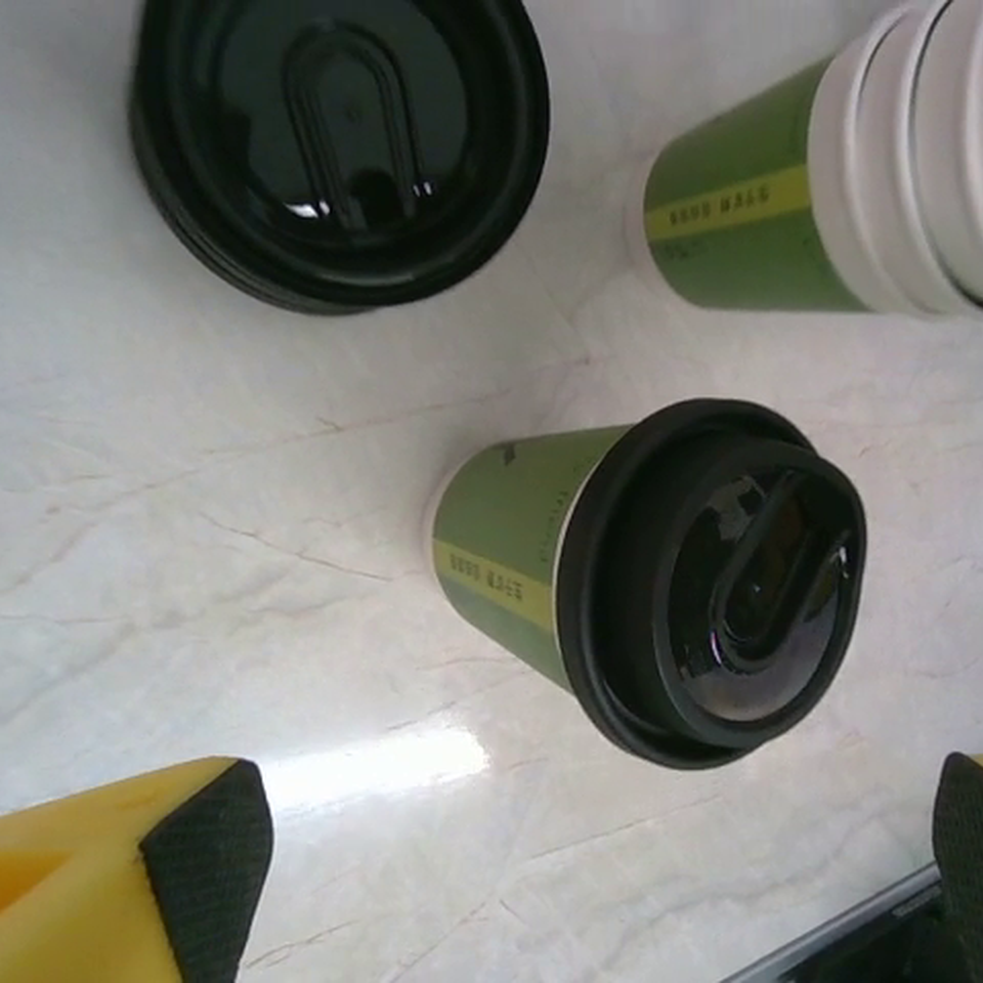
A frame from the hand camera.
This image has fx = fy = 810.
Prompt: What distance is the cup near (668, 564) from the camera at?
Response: 16.5 centimeters

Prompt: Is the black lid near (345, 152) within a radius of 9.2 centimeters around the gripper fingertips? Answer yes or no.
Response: no

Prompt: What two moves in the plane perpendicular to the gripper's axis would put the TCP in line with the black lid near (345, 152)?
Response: 6.1 centimeters to the left, 6.2 centimeters up

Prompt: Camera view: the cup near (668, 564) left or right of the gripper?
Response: right

